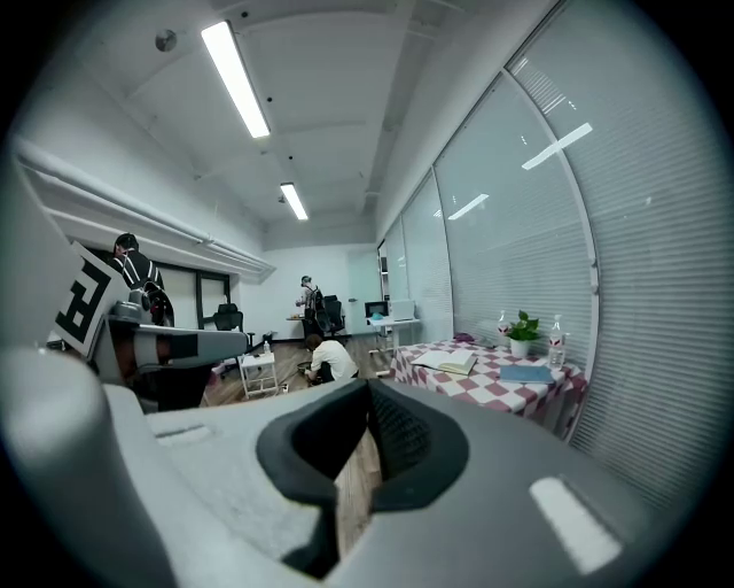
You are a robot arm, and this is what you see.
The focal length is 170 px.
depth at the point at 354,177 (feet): 10.2
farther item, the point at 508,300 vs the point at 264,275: point at 264,275
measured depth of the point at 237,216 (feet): 10.1
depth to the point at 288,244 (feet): 14.6
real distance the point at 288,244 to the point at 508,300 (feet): 16.1
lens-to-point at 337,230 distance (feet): 15.1
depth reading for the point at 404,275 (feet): 9.1
